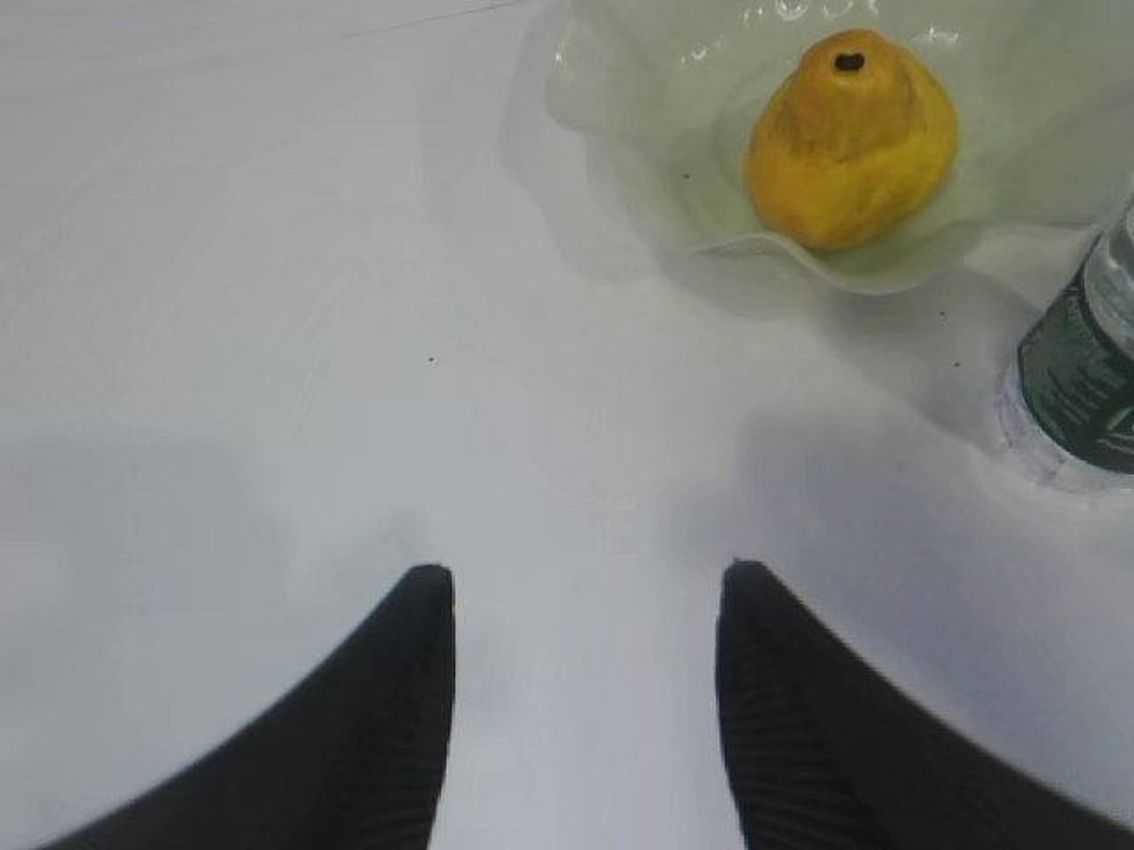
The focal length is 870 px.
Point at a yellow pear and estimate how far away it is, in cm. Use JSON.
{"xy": [853, 151], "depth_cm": 29.2}
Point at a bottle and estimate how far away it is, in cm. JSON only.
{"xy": [1065, 406], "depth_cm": 25.7}
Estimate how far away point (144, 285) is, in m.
0.382
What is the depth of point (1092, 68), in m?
0.323
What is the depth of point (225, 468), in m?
0.337
